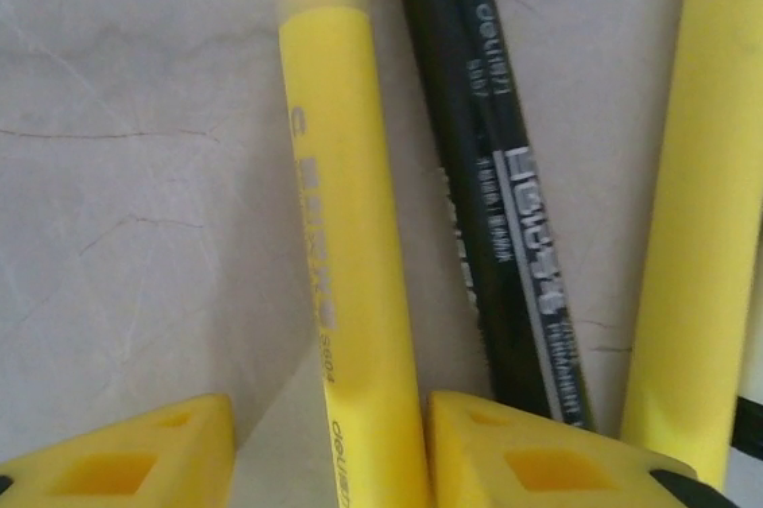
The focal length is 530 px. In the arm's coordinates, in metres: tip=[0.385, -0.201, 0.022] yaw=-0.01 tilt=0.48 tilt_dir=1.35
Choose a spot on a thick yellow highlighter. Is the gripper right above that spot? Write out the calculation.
Thick yellow highlighter: pixel (326, 42)
Going straight down, the gripper lands at: (328, 420)
Offset right in the picture ~ -0.002 m
Offset up in the picture ~ 0.062 m
Picture right, in the arm's axes = (cos(yaw), sin(yaw)) = (cos(-0.01), sin(-0.01)) = (1.000, -0.010)
Picture up, in the arm's axes = (-sin(yaw), cos(yaw)) = (0.010, 1.000)
Move = offset right * picture right + offset up * picture up = -0.002 * (1.000, -0.010) + 0.062 * (0.010, 1.000) = (-0.001, 0.062) m
Target = tip + move = (0.385, -0.201) + (-0.001, 0.062) = (0.384, -0.139) m
Distance to move = sqrt((-0.001)**2 + 0.062**2) = 0.062 m
Lined up (within 0.02 m)? 0.062 >= 0.02, so no
